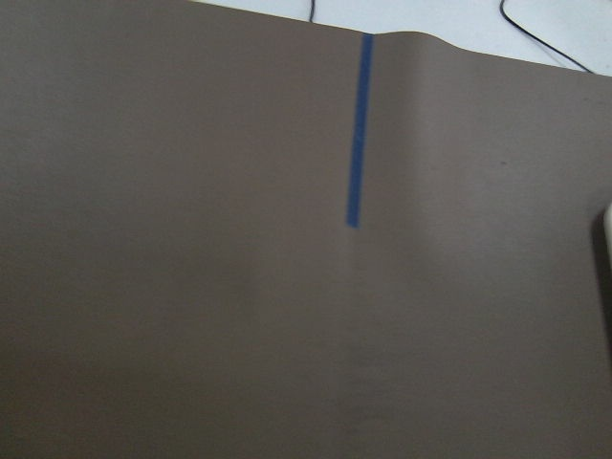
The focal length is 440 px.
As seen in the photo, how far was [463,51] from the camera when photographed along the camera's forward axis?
38.9 cm

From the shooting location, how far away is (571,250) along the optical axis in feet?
1.102

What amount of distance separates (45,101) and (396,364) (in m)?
0.300

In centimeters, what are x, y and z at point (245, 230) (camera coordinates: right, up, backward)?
(-4.2, 0.1, -30.2)

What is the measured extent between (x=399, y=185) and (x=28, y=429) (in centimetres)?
28.0

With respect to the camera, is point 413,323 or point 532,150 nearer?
point 413,323

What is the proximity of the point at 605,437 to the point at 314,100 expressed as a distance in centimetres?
30.9

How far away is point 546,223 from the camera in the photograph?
33.9cm

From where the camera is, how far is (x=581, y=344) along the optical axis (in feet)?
1.018

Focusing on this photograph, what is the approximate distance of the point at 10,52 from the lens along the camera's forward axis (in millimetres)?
320

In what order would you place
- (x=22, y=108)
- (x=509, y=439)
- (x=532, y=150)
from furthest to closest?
1. (x=532, y=150)
2. (x=22, y=108)
3. (x=509, y=439)

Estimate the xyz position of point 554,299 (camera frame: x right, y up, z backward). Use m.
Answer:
(0.177, -0.049, -0.318)

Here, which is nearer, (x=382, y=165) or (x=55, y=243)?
(x=55, y=243)

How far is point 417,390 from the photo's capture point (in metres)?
0.282

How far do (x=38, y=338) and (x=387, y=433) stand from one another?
0.216 m

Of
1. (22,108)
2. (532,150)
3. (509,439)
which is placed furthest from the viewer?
(532,150)

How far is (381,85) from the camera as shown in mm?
361

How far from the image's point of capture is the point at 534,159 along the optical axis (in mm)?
358

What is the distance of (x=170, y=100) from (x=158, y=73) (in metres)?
0.026

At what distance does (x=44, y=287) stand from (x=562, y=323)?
0.345m

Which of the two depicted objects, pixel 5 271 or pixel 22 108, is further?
pixel 22 108

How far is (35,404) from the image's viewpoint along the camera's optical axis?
249 mm

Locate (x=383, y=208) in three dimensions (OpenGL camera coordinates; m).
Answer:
(0.056, 0.017, -0.323)
